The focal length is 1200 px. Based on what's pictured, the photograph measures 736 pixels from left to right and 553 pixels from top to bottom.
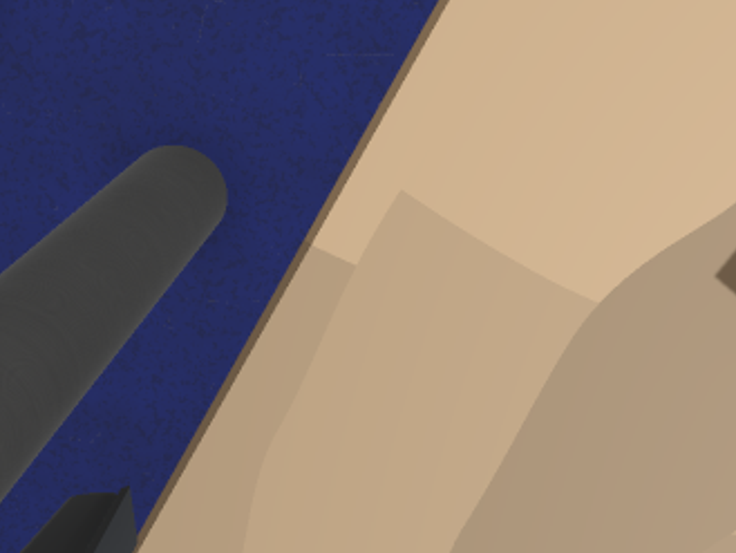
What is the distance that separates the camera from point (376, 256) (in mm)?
295

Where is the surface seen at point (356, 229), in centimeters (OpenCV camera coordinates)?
(-0.3, -1.1, 29.3)

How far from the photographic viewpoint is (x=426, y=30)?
0.275 meters

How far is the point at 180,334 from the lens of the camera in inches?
45.11

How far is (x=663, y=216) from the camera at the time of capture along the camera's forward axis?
282mm

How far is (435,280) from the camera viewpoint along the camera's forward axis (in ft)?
0.968

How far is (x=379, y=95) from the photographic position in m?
1.045

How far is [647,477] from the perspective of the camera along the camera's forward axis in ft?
1.007

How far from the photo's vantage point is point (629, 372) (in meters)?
0.298

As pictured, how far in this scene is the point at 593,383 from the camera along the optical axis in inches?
11.80

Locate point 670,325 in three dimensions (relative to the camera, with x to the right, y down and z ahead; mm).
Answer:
(74, 12, 292)
